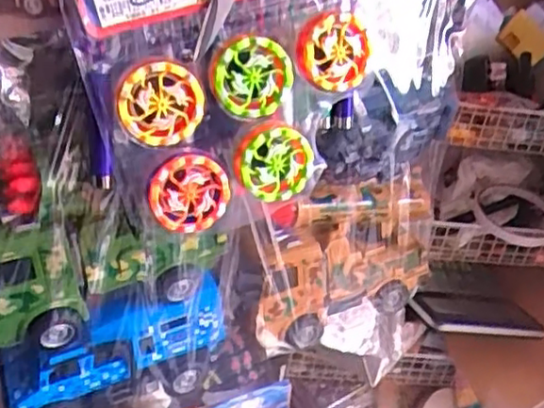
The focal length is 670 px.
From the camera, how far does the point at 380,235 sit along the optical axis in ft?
1.68

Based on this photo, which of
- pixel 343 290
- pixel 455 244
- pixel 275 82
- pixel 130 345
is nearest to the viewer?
pixel 275 82

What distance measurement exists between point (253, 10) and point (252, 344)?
0.30m

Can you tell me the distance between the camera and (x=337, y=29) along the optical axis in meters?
0.35

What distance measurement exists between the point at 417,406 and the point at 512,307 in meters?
0.19

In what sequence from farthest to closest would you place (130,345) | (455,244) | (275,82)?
(455,244) > (130,345) > (275,82)

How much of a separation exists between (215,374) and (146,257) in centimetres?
17.5

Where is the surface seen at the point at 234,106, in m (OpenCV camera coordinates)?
(-0.019, -0.051, 0.350)

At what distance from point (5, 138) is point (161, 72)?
0.10m

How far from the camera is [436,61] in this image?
0.43 metres

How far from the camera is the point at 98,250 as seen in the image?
39.6 centimetres

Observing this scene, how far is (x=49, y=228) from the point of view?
1.207ft

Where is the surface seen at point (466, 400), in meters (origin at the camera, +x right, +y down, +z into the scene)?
(0.198, 0.201, 0.674)

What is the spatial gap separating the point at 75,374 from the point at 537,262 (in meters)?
0.44

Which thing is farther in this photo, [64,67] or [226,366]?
[226,366]

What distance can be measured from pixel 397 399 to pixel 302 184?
1.562ft

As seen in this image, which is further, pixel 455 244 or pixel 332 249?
pixel 455 244

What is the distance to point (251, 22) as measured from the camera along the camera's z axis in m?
0.35

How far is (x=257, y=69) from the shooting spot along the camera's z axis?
0.35 metres

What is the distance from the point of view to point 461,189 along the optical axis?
0.65 m

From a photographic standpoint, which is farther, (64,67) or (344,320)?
(344,320)

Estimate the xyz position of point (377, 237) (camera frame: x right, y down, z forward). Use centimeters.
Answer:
(8.2, 2.6, 51.1)

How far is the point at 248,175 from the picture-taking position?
363mm
